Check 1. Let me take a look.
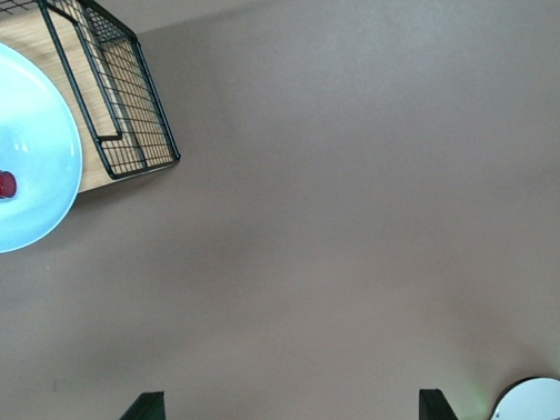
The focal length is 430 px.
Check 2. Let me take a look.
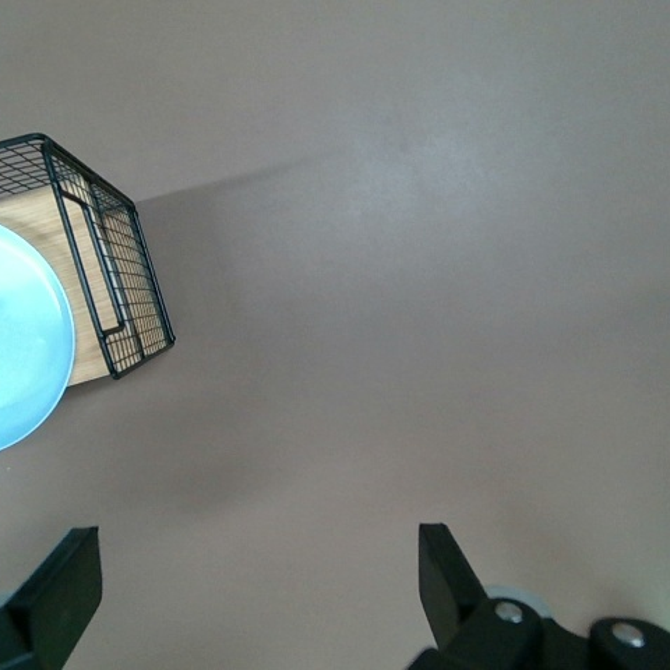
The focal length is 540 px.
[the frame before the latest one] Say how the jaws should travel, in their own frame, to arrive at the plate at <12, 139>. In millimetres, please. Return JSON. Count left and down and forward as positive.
{"left_mm": 258, "down_mm": -123, "forward_mm": 229}
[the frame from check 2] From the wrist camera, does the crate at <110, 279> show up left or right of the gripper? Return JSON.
{"answer": "left"}
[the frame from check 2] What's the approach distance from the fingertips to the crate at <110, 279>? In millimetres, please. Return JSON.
{"answer_mm": 241}
